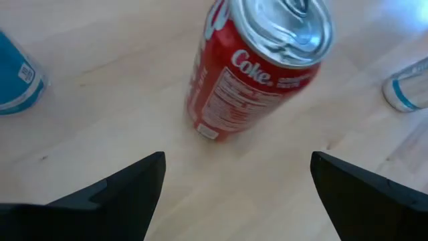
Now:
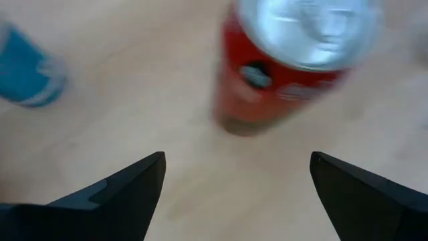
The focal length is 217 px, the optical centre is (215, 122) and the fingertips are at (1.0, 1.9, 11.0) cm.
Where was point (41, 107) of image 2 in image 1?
[11, 115]
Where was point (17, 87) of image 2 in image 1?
out of view
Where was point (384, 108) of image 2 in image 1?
[353, 138]
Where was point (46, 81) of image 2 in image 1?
[25, 87]
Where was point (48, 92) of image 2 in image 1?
[23, 99]
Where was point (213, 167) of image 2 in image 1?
[194, 183]
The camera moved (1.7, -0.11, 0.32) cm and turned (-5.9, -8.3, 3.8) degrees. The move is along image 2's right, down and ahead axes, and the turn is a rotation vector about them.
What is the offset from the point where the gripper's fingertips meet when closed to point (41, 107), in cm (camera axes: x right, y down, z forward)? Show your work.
In image 1: (11, 115)
Lens distortion: small
Corrected for the turn = (11, 115) rotated by (5.9, 8.3, -3.8) degrees = (62, 106)
Parallax in x = 62 - 41 = 21 px
Pixels from centre = 62 - 215 = -153 px
Depth = (focal length × move right - pixels from centre × move ahead) / parallax = (217 × 1.7 - (-153) × 0.32) / 21 = (368.9 - (-48.96)) / 21 = 417.86 / 21 = 19.9 cm
Right of the camera ≈ -16.3 cm
Down from the camera ≈ -1.4 cm
Offset = (right, down, depth) - fingertips = (-16.3, -1.4, 19.9) - (1.0, 1.9, 11.0) = (-17.3, -3.3, 8.9) cm
Would the fingertips close on that exact spot? no
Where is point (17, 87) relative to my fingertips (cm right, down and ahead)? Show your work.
In image 1: out of view, so can't triangulate
Depth ≈ 15.8 cm
Right of the camera ≈ -14.7 cm
Down from the camera ≈ -2.6 cm
Offset = (right, down, depth) - fingertips = (-14.7, -2.6, 15.8) - (1.0, 1.9, 11.0) = (-15.7, -4.5, 4.8) cm
Would the fingertips close on that exact spot? no
